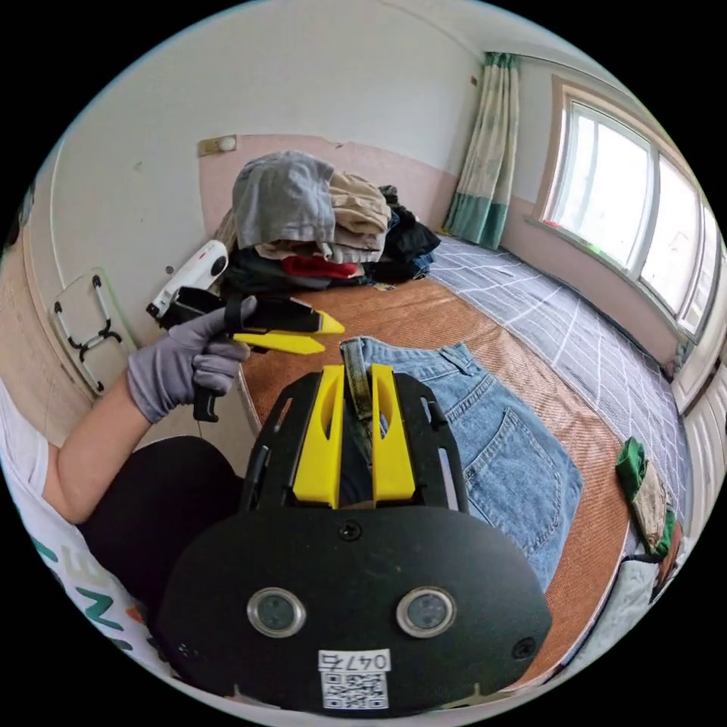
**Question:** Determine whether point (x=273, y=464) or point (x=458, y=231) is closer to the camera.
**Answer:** point (x=273, y=464)

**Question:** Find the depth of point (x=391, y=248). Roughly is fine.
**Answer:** 65 centimetres

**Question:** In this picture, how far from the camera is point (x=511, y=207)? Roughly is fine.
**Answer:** 140 centimetres

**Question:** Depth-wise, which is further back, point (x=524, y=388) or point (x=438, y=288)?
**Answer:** point (x=438, y=288)

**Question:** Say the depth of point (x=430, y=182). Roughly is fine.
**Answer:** 142 centimetres

